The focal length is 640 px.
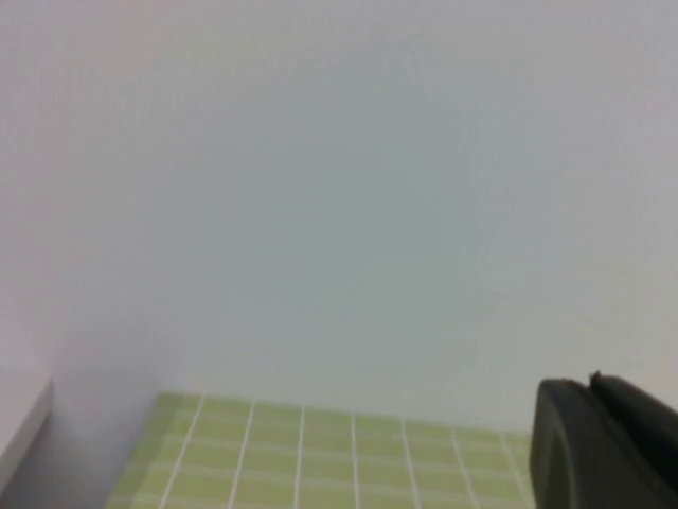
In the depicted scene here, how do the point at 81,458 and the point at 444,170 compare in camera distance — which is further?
the point at 81,458

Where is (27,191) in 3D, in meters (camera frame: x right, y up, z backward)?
(-0.253, 0.060, -0.531)

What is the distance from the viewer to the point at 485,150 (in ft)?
1.718

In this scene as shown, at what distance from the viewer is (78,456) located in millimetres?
618

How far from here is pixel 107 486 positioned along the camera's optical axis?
2.065ft

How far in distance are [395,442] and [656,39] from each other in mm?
392

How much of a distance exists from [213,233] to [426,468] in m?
0.269

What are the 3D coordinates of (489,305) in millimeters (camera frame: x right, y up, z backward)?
(139, -38, -572)

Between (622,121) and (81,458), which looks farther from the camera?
(81,458)

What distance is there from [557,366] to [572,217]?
0.466 ft

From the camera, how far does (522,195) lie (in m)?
0.538

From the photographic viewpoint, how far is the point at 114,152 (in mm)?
521

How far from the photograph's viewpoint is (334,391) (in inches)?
23.63

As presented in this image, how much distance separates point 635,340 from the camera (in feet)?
1.925

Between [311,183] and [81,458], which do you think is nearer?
[311,183]

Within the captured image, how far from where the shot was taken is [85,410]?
602 millimetres

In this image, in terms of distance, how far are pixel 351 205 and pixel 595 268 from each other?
0.728 feet

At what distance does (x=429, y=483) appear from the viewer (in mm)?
525

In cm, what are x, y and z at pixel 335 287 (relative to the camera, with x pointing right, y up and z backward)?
(0.1, -2.1, -56.5)

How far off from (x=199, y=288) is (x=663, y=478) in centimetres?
50.6

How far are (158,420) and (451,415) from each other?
0.882 ft
